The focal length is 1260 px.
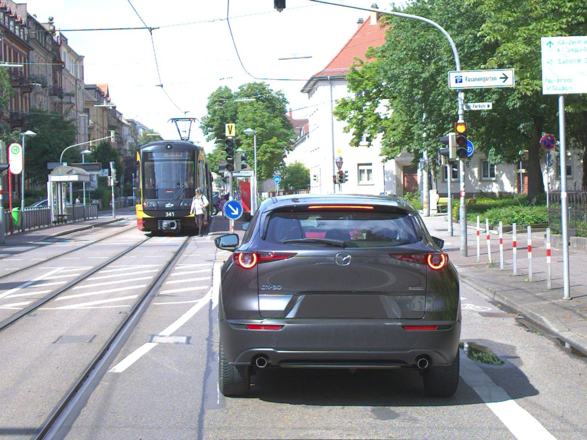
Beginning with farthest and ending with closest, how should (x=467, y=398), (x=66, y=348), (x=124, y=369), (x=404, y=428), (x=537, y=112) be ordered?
(x=537, y=112)
(x=66, y=348)
(x=124, y=369)
(x=467, y=398)
(x=404, y=428)

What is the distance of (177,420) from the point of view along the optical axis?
8546 mm

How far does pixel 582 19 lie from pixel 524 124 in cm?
1582

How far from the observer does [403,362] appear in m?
8.73

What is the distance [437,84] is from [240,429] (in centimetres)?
4139

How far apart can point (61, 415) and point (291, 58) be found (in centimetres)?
5533

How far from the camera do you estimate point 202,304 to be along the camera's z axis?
57.2 ft

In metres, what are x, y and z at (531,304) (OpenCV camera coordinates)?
(3.24, 1.15, 17.09)

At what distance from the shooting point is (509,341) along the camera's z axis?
44.7 feet

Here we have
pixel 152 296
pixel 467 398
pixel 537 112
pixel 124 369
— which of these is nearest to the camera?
pixel 467 398

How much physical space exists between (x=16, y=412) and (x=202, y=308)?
26.3 ft

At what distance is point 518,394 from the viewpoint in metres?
9.97

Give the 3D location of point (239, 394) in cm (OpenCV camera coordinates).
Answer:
(-40, 127, 920)

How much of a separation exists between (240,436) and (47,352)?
462cm

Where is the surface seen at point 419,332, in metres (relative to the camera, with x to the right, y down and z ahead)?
(0.88, 0.78, 8.75)

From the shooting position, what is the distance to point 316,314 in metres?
8.54

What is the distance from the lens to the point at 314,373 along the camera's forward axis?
29.4ft

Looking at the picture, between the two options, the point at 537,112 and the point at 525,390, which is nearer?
the point at 525,390

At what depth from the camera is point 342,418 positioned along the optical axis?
8.64 meters

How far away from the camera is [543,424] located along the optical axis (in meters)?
8.62

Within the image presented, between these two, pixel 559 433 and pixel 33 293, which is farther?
pixel 33 293

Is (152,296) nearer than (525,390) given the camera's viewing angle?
No

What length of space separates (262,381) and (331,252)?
39.9 inches
